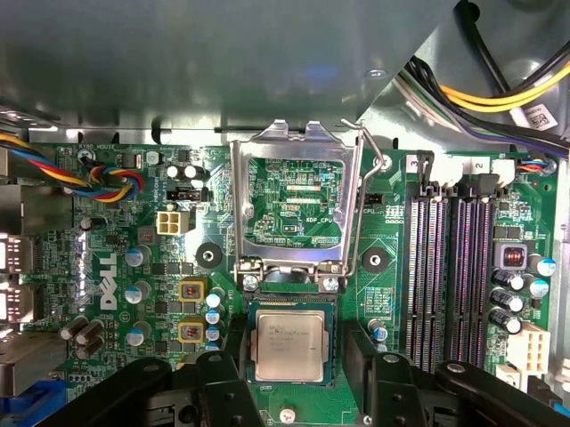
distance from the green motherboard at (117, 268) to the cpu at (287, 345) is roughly 8.5 cm
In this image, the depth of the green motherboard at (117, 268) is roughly 16.1 cm.
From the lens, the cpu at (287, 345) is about 15.5 cm away.
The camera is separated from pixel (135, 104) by 12.3 cm.
